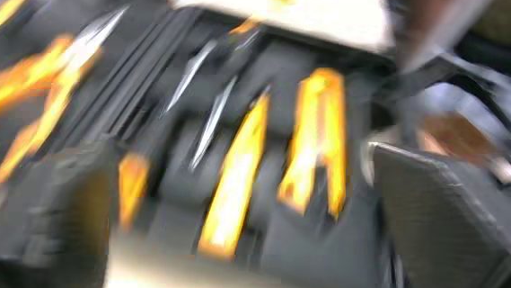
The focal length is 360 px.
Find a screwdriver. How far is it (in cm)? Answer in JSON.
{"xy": [228, 209], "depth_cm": 19.8}
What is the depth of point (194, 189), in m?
0.198
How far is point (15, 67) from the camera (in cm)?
24.8
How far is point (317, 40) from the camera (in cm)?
30.3
